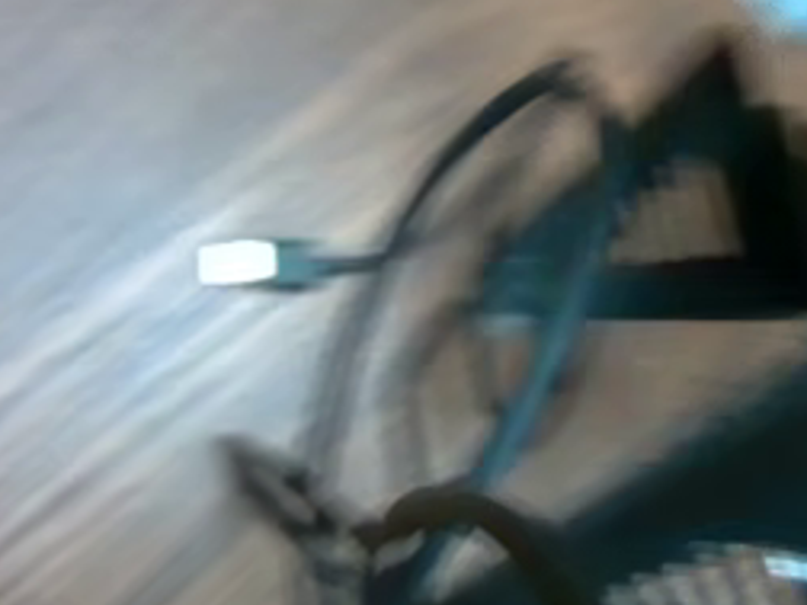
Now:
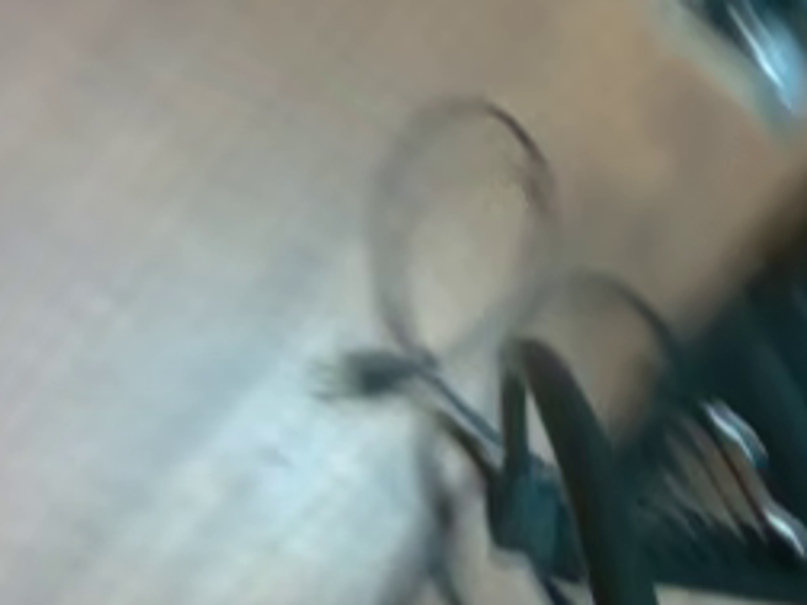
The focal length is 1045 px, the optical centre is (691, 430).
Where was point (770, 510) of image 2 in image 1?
moved
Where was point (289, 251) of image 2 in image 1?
[220, 102]
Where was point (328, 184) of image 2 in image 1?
[275, 37]
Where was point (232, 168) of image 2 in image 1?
out of view
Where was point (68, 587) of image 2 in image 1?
out of view
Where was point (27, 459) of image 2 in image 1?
out of view
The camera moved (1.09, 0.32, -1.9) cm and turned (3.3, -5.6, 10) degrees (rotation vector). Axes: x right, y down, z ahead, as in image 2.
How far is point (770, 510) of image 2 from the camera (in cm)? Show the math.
Same point in image 1: it moved, so can't triangulate
Estimated depth ≈ 19.4 cm
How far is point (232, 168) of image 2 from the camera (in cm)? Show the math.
Same point in image 1: out of view, so can't triangulate
Estimated depth ≈ 36.6 cm
